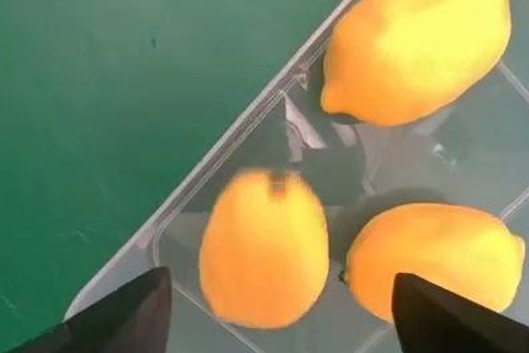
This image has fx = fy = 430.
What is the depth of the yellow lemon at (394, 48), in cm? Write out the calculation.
Actual size ≈ 5.7 cm
Endpoints: (328, 48), (505, 48)
Apparent size = 505 − 328 = 177 px
Depth = focal length × actual size / apparent size = 430 × 5.7 / 177 = 13.8 cm
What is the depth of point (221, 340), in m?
0.22
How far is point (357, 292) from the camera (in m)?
0.18
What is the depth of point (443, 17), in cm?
13.1
